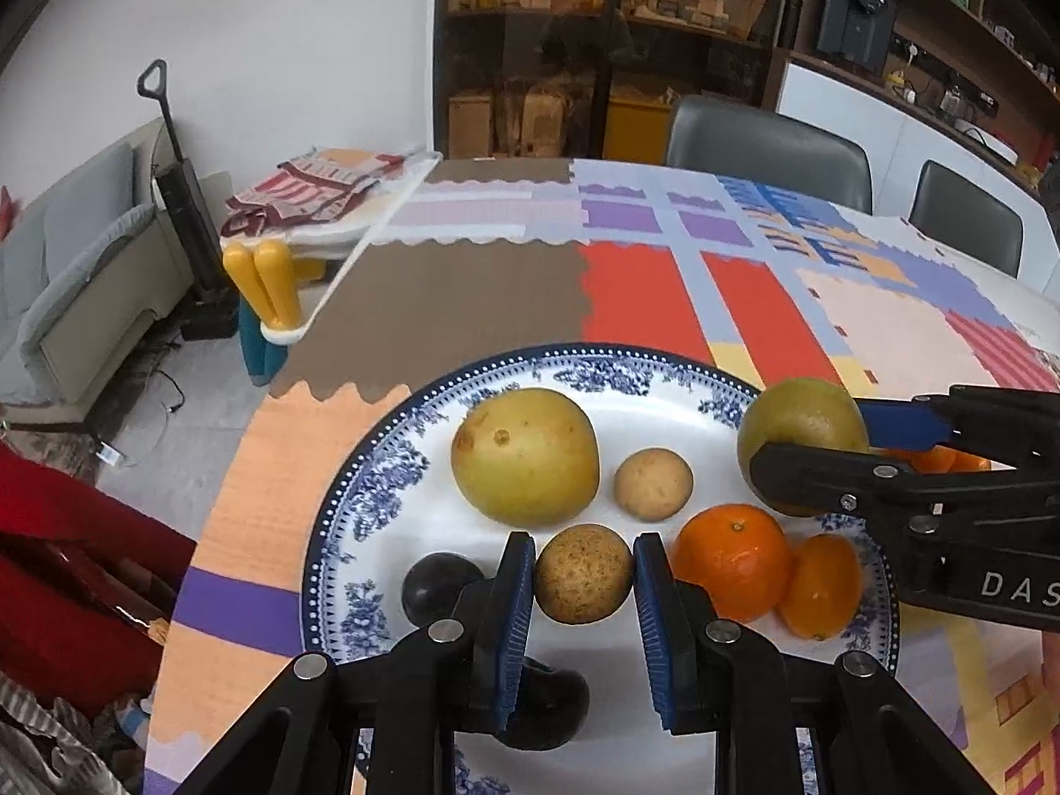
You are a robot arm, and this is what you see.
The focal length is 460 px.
Tell me whether the small speckled brown fruit at pixel <583, 574> has to head closer to the camera or farther from the camera to reach the blue-and-white plate at pixel <381, 476>.
Answer: Farther
Which way across the photo must the small speckled brown fruit at pixel <583, 574> be dragged so that it reaches the blue-and-white plate at pixel <381, 476>? Answer right or left.
Answer: Left
which way does the small tan fruit at pixel <654, 485> need to move to get to the blue-and-white plate at pixel <381, 476>? left or right?
Answer: Left
Which 3D move takes the small speckled brown fruit at pixel <583, 574> to the large yellow pear at pixel <524, 455>, stated as camera left/right, up/down and forward/back distances? (in cm)
Answer: Left: 1.7 centimetres; up: 2.8 centimetres; forward: 2.6 centimetres
Does the small tan fruit at pixel <654, 485> measure less than 4 centimetres in width?
Answer: Yes
